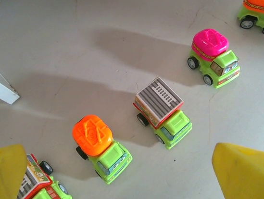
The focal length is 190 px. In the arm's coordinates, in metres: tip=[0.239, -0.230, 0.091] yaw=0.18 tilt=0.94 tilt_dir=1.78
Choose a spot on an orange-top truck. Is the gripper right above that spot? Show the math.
Orange-top truck: at (101, 147)
Spot straight below the gripper: (122, 163)
Gap right in the picture ~ -0.014 m
Gap up in the picture ~ 0.010 m
Picture right, in the arm's axes = (cos(yaw), sin(yaw)) = (cos(0.18), sin(0.18)) = (0.984, 0.179)
Picture up, in the arm's axes = (-sin(yaw), cos(yaw)) = (-0.179, 0.984)
Move = gap right * picture right + gap up * picture up = -0.014 * (0.984, 0.179) + 0.010 * (-0.179, 0.984) = (-0.016, 0.007) m
Target = tip + move = (0.239, -0.230) + (-0.016, 0.007) = (0.223, -0.223) m
Distance to move = sqrt((-0.016)**2 + 0.007**2) = 0.017 m
Lined up (within 0.02 m)? 0.017 < 0.02, so yes
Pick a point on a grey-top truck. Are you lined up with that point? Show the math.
Grey-top truck: at (161, 111)
Spot straight below the gripper: (122, 163)
Gap right in the picture ~ 0.031 m
Gap up in the picture ~ 0.035 m
Picture right, in the arm's axes = (cos(yaw), sin(yaw)) = (cos(0.18), sin(0.18)) = (0.984, 0.179)
Picture up, in the arm's axes = (-sin(yaw), cos(yaw)) = (-0.179, 0.984)
Move = gap right * picture right + gap up * picture up = 0.031 * (0.984, 0.179) + 0.035 * (-0.179, 0.984) = (0.024, 0.040) m
Target = tip + move = (0.239, -0.230) + (0.024, 0.040) = (0.263, -0.190) m
Distance to move = sqrt(0.024**2 + 0.040**2) = 0.047 m
Lined up (within 0.02 m)? 0.047 >= 0.02, so no
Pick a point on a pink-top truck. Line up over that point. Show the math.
Pink-top truck: at (214, 56)
Spot straight below the gripper: (122, 163)
Gap right in the picture ~ 0.086 m
Gap up in the picture ~ 0.086 m
Picture right, in the arm's axes = (cos(yaw), sin(yaw)) = (cos(0.18), sin(0.18)) = (0.984, 0.179)
Picture up, in the arm's axes = (-sin(yaw), cos(yaw)) = (-0.179, 0.984)
Move = gap right * picture right + gap up * picture up = 0.086 * (0.984, 0.179) + 0.086 * (-0.179, 0.984) = (0.069, 0.100) m
Target = tip + move = (0.239, -0.230) + (0.069, 0.100) = (0.308, -0.130) m
Distance to move = sqrt(0.069**2 + 0.100**2) = 0.121 m
Lined up to begin with (within 0.02 m)? 0.121 >= 0.02, so no
